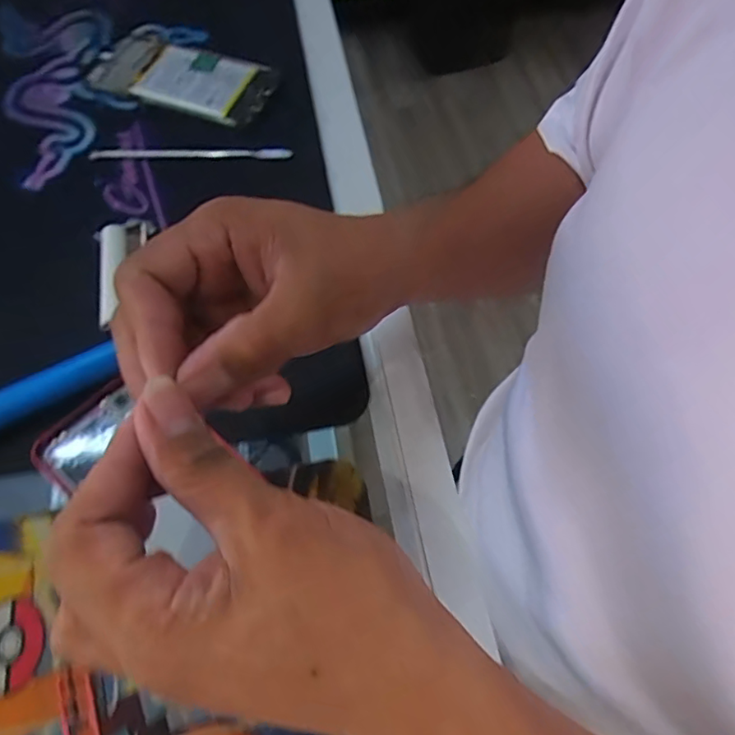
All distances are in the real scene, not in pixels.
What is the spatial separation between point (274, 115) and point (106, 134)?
0.13 m

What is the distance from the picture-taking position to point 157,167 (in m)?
0.42

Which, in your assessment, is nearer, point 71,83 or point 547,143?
point 547,143

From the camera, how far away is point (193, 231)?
0.21m

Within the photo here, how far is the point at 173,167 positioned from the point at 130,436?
299 millimetres

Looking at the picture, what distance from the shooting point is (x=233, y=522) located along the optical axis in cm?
17.0

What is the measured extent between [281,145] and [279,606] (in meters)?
0.36

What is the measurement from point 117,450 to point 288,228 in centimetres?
10.5

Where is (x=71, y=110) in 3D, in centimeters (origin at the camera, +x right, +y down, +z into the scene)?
(-22.5, -19.5, 42.5)

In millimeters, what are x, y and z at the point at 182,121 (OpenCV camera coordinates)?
(-139, -185, 422)

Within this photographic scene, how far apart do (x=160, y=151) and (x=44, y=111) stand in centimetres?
9.9

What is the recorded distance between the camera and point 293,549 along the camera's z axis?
165mm

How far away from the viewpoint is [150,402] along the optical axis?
0.18m

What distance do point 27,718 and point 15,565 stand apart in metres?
0.07

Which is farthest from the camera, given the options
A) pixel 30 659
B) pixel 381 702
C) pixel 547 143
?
pixel 547 143

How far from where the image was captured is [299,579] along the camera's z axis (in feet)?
0.53

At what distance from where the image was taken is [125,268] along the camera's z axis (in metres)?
0.20

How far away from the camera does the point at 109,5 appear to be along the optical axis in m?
0.51

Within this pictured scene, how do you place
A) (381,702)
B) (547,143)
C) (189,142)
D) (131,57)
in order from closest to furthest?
(381,702) < (547,143) < (189,142) < (131,57)

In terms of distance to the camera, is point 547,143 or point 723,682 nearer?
point 723,682

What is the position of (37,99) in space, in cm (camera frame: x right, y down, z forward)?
(-25.1, -20.4, 42.7)

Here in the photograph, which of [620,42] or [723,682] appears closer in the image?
[723,682]

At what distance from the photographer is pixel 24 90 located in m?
0.43
